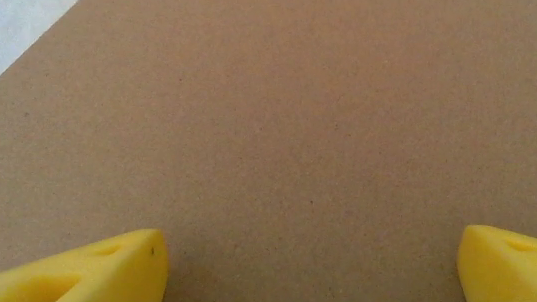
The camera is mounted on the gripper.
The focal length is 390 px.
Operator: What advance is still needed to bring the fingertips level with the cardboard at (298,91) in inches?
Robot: 1.7 inches
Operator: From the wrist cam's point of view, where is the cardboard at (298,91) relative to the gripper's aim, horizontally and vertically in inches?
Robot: 0.2 inches left and 0.8 inches up
